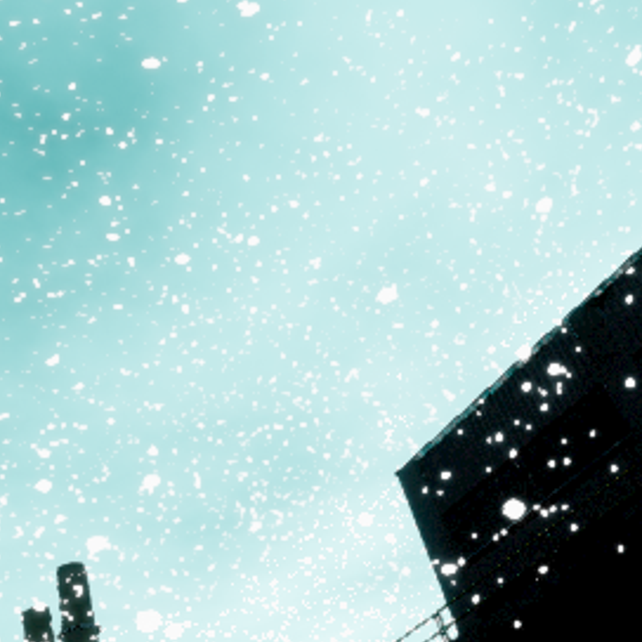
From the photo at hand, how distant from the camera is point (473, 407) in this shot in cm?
2326

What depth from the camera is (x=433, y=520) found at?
76.4 ft

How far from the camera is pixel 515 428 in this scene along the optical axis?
71.7 feet

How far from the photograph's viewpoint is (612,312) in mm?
20214
